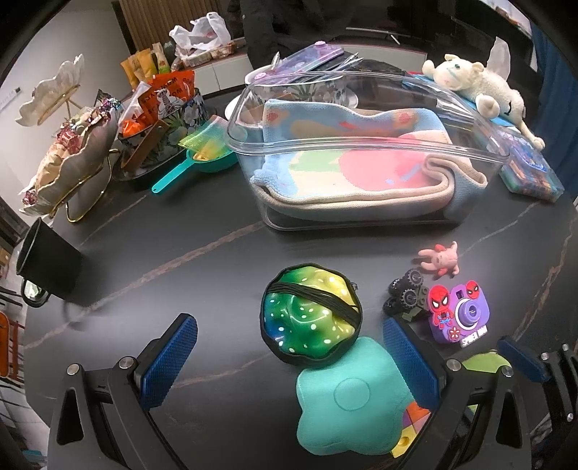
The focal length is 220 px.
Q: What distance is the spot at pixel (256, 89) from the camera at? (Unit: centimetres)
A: 22.8
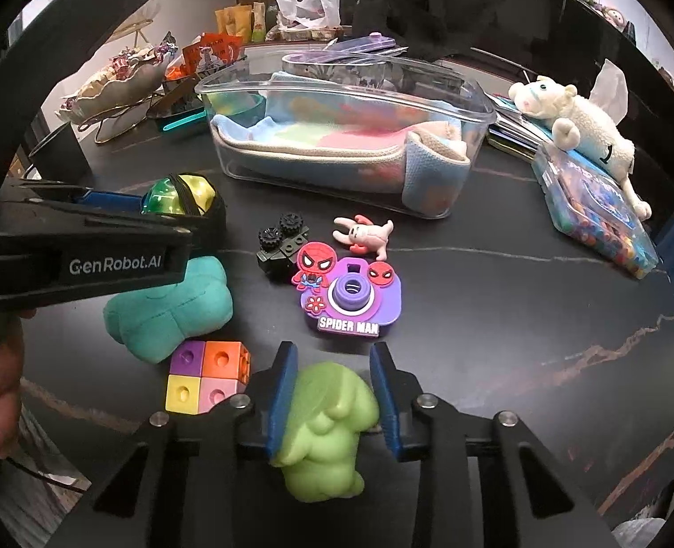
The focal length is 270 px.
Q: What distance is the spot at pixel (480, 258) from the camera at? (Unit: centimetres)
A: 18.6
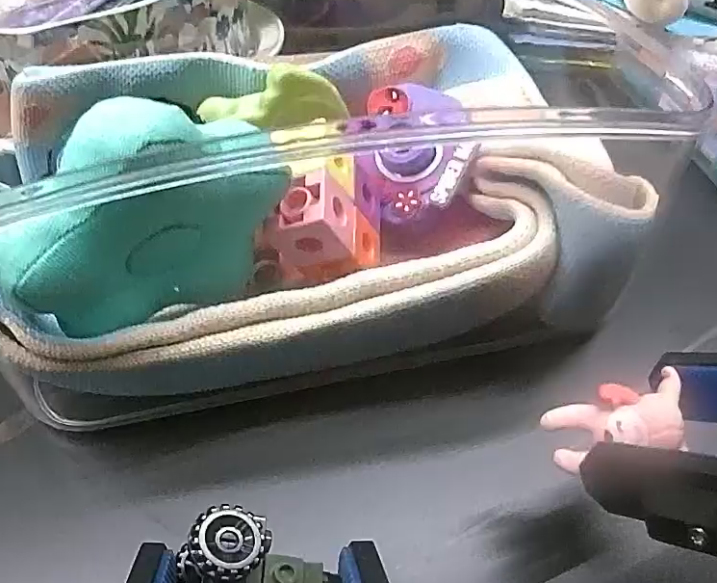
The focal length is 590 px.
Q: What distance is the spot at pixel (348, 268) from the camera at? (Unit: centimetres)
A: 17.9
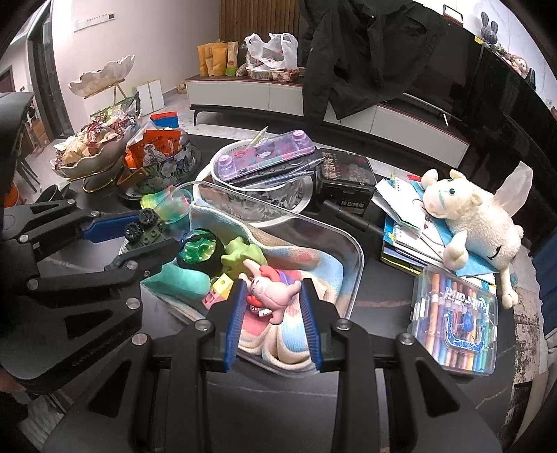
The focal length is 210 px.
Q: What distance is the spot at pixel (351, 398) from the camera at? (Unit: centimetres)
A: 4.0
